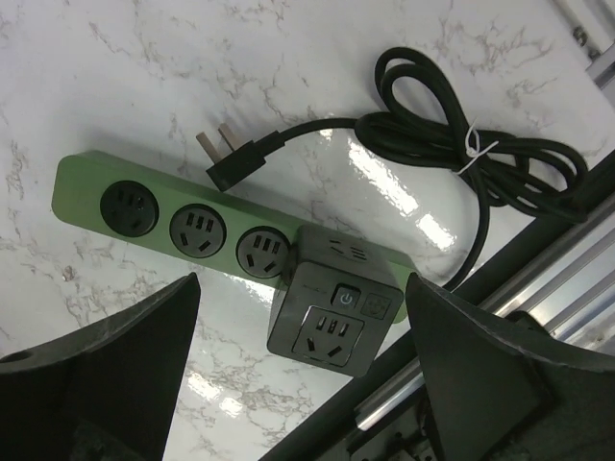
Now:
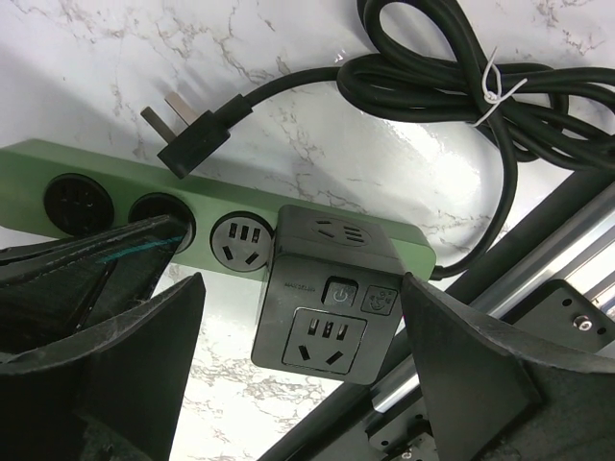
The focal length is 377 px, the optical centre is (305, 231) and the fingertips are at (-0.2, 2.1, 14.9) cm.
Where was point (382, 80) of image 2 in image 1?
[390, 132]
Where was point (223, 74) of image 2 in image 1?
[263, 115]
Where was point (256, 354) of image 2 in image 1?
[272, 341]
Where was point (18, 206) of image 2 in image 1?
[78, 204]
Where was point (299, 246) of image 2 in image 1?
[316, 256]
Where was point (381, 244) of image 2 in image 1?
[380, 263]
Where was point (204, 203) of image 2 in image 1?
[235, 216]
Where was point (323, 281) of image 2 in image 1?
[333, 286]
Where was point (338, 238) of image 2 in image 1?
[346, 254]
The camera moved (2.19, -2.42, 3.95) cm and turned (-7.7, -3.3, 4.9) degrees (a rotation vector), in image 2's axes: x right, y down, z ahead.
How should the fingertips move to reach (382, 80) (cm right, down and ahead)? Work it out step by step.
Match in image 1: (390, 132)
Lens distortion: small
Corrected for the turn = (390, 132) rotated by (7.7, 3.3, -4.9) degrees = (406, 65)
Shift in x = 406 − 382 = 24 px
Pixels from centre = 406 − 305 = 101 px
Depth = (focal length × move right − pixels from centre × move ahead) ÷ shift = (377 × 2.19 − 101 × 3.95) ÷ 24 = (825.63 − 398.95) ÷ 24 = 426.68 ÷ 24 = 17.8 cm
Right of the camera = (x − centre x) × depth ÷ focal length = (382 − 305) × 17.8 ÷ 377 = 3.6 cm
Down from the camera = (y − centre y) × depth ÷ focal length = (80 − 231) × 17.8 ÷ 377 = -7.1 cm
Offset = (right, down, depth) − fingertips = (3.6, -7.1, 17.8) − (-0.2, 2.1, 14.9) = (3.8, -9.2, 2.9) cm
Between the fingers? no
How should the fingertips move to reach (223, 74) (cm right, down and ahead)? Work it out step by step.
Match in image 1: (263, 115)
Lens distortion: small
Corrected for the turn = (263, 115) rotated by (7.7, 3.3, -4.9) degrees = (271, 61)
Shift in x = 271 − 223 = 48 px
Pixels from centre = 271 − 305 = -34 px
Depth = (focal length × move right − pixels from centre × move ahead) ÷ shift = (377 × 2.19 − (-34) × 3.95) ÷ 48 = (825.63 − (-134.3)) ÷ 48 = 959.93 ÷ 48 = 20.0 cm
Right of the camera = (x − centre x) × depth ÷ focal length = (223 − 305) × 20.0 ÷ 377 = -4.4 cm
Down from the camera = (y − centre y) × depth ÷ focal length = (74 − 231) × 20.0 ÷ 377 = -8.3 cm
Offset = (right, down, depth) − fingertips = (-4.4, -8.3, 20.0) − (-0.2, 2.1, 14.9) = (-4.2, -10.4, 5.1) cm
Between the fingers? no
